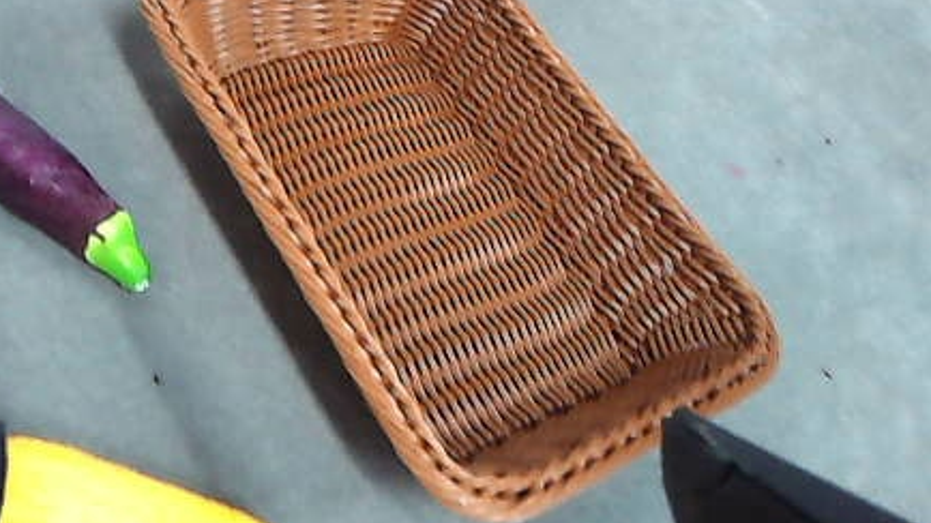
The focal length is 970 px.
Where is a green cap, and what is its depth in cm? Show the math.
Position in the image: (114, 249)
Opposite edges: (102, 221), (127, 288)
Span in pixels = √((127 - 102)² + (288 - 221)²) = 72 px
True span ≈ 3.0 cm
Distance from the camera = focal length × true span / span in pixels = 970 × 3.0 / 72 = 40.4 cm
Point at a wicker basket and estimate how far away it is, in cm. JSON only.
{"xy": [524, 301], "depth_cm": 46.7}
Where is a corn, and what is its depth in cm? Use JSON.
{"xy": [86, 521], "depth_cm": 32.1}
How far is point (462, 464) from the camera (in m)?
0.405
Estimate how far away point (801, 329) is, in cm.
52.5
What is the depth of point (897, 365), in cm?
53.0
